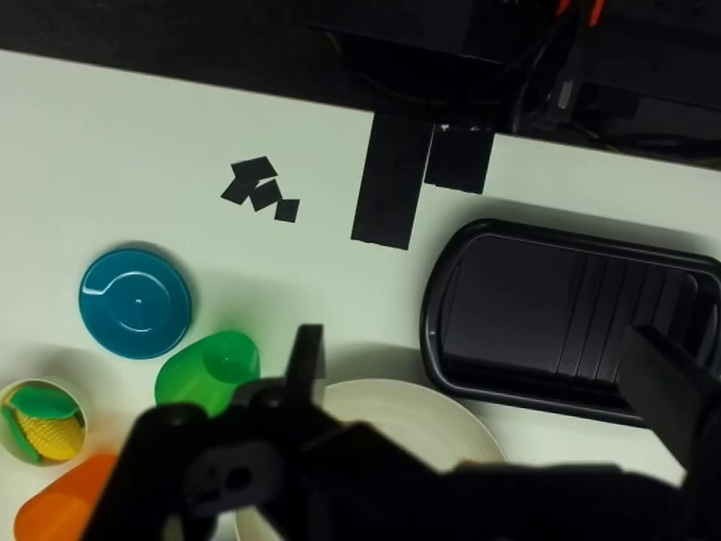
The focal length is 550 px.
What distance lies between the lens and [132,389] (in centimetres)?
50.7

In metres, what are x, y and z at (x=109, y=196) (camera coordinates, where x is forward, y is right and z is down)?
(0.470, -0.214, -0.063)

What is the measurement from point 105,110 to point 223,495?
426 millimetres

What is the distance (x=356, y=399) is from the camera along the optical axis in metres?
0.492

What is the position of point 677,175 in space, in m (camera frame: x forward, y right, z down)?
(0.458, 0.264, -0.079)

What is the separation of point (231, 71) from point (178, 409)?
1.157 meters

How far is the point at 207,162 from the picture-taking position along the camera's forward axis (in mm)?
463

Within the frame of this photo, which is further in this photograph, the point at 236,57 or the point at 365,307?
the point at 236,57

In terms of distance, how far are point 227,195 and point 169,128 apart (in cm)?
7.2

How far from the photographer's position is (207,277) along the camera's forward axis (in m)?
0.483

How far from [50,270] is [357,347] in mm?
278

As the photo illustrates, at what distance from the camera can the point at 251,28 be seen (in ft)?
3.718

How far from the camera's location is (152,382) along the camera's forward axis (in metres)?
0.505

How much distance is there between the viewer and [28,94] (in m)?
0.455

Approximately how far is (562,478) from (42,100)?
499mm

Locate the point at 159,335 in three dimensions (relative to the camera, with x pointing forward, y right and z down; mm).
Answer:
(488, -178, 58)

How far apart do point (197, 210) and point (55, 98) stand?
0.473ft

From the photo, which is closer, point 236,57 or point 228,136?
point 228,136

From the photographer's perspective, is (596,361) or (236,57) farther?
(236,57)

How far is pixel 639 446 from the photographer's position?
0.508m

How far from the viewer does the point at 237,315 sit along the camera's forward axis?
489mm
